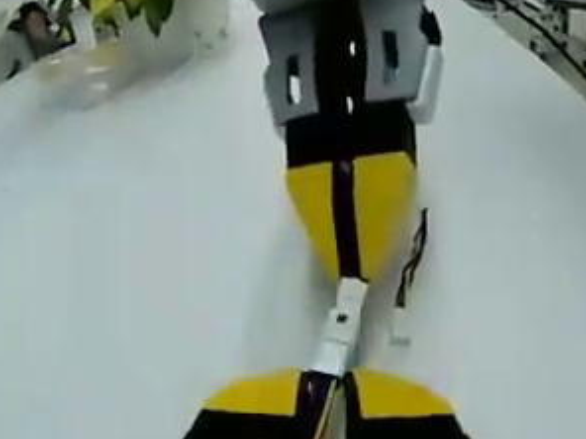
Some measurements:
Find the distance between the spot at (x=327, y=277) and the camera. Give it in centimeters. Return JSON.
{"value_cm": 22.0}
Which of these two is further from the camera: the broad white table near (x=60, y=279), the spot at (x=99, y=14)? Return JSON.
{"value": "spot at (x=99, y=14)"}
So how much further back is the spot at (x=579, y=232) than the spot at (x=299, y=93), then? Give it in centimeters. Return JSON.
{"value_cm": 3.4}
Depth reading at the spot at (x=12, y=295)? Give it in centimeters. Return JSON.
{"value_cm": 24.1}
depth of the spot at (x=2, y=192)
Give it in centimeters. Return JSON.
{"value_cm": 36.7}
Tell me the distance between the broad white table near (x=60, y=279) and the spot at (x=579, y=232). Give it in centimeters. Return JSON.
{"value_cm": 33.0}
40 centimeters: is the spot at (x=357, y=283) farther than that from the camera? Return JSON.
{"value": false}
